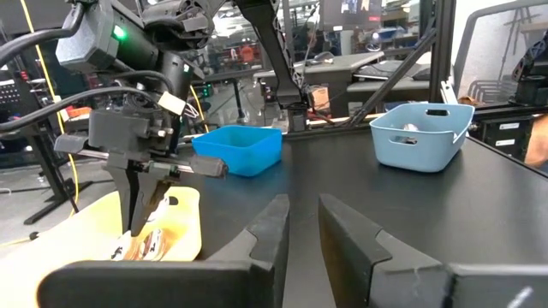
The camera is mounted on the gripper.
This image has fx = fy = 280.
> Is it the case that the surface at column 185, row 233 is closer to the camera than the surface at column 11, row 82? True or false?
true
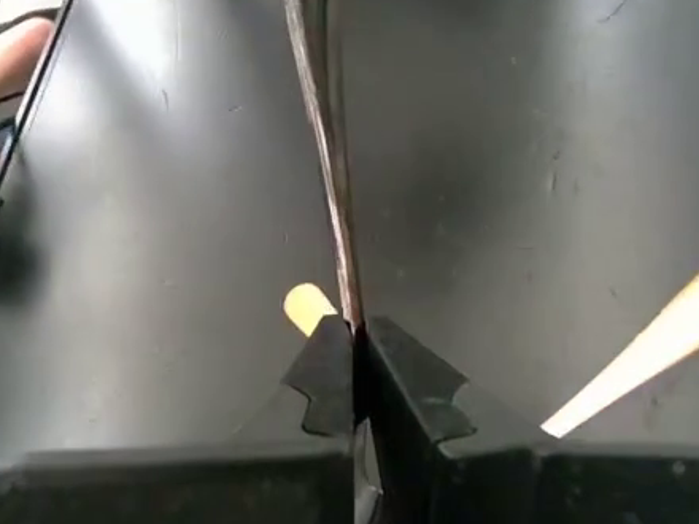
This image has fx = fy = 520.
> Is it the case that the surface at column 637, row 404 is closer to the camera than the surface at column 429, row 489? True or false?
false
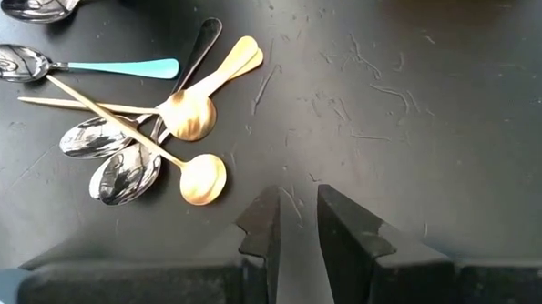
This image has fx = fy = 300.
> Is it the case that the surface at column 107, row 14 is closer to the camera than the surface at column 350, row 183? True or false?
false
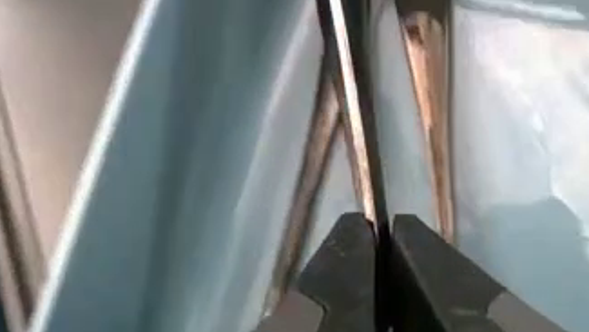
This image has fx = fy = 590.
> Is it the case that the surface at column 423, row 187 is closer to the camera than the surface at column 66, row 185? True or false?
true
